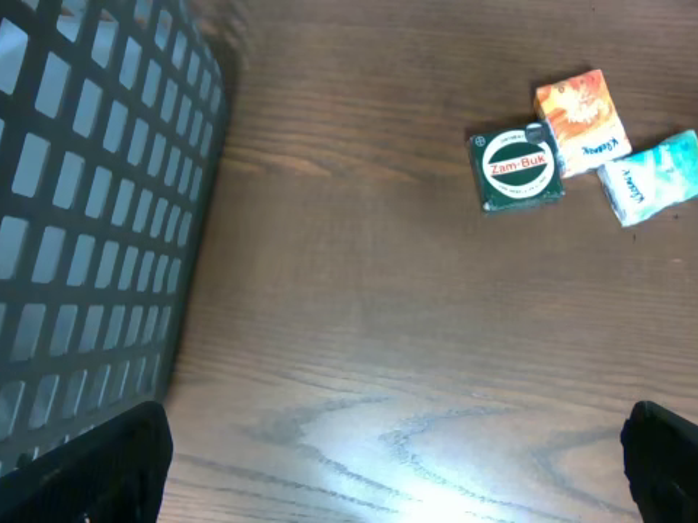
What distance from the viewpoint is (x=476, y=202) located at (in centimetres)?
38.7

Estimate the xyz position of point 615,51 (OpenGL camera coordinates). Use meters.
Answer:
(0.229, 0.181, -0.384)

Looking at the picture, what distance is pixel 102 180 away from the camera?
10.02 inches

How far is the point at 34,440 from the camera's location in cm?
23.8

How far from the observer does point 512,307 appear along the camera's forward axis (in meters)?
0.37

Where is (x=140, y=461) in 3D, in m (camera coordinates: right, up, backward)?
(-0.039, -0.038, -0.093)

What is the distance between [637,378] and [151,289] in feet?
1.21

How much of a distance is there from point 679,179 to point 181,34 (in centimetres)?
36.4

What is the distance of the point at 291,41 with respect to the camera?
431 millimetres

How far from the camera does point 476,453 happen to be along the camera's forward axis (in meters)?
0.36

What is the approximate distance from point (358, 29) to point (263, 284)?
0.791 feet

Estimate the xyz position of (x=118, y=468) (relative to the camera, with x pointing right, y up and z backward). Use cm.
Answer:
(-4.0, -3.6, -8.6)

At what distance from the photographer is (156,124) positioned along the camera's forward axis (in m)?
0.30

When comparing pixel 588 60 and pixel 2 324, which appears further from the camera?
pixel 588 60

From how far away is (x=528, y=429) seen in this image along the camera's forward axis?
35.9cm

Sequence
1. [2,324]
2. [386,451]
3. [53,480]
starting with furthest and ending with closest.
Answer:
[386,451]
[2,324]
[53,480]

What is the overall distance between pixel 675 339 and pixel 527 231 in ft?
0.47

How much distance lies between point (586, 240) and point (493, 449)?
184 mm

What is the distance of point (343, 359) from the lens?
0.39m

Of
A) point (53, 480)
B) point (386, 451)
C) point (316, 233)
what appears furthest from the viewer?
point (316, 233)

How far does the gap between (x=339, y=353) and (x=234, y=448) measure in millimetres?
115

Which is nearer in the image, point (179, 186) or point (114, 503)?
point (114, 503)

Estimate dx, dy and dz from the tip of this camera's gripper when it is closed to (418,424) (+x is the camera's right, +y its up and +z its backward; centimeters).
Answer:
(4.8, -9.7, -27.8)

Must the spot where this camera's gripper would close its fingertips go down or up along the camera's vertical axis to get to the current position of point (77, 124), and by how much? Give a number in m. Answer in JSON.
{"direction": "up", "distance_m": 0.097}

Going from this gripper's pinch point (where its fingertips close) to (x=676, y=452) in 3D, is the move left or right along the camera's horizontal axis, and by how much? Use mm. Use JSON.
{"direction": "right", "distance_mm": 44}

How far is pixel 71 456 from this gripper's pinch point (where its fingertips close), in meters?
0.05
